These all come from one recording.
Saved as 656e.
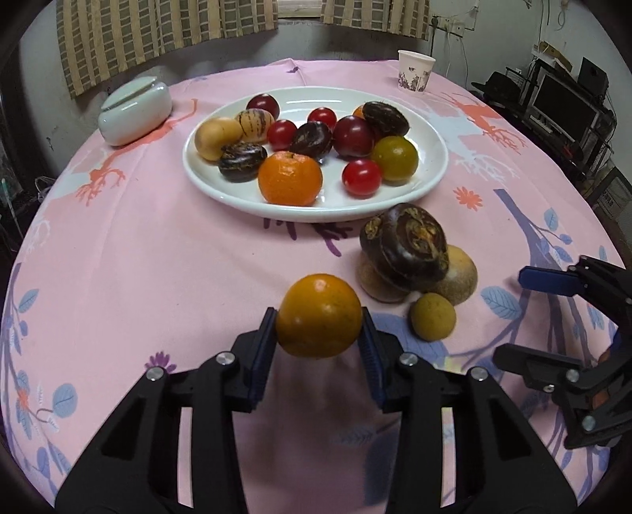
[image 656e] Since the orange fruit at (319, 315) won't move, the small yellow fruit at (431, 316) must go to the left in the image to meet it.
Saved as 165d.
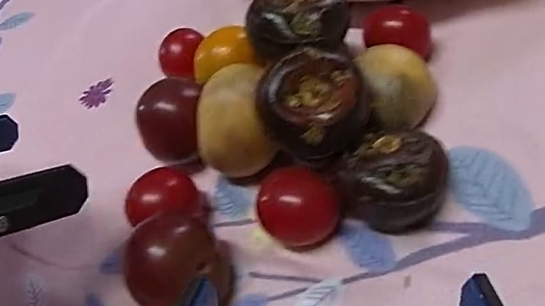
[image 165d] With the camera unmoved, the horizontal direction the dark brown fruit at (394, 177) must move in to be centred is left.
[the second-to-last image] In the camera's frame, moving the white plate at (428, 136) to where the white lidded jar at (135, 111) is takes 39.0 cm to the left, 8.6 cm up and 2.2 cm forward.
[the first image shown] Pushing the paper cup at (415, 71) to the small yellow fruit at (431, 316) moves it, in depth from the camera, closer
